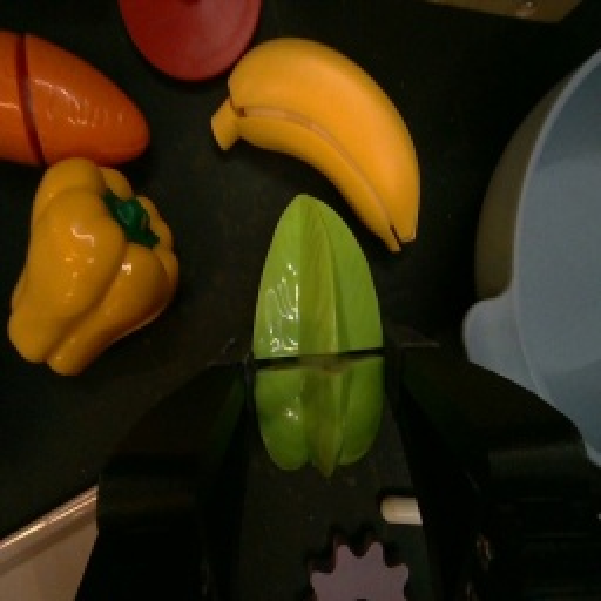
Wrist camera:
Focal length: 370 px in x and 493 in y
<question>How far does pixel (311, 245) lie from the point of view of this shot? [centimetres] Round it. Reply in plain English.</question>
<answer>Looks like 12 centimeters.</answer>
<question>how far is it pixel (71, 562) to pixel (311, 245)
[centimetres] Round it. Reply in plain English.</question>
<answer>Close to 14 centimeters.</answer>
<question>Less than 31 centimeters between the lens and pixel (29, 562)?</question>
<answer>Yep</answer>
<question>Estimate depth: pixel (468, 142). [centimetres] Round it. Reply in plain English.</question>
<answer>17 centimeters from the camera.</answer>
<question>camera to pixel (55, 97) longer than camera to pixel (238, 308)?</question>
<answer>Nope</answer>
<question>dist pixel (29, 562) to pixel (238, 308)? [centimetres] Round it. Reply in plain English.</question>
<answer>Estimated: 11 centimeters.</answer>
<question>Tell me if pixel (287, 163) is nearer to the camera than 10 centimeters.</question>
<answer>Nope</answer>
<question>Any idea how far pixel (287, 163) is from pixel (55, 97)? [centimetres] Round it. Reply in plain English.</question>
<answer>Looks like 9 centimeters.</answer>
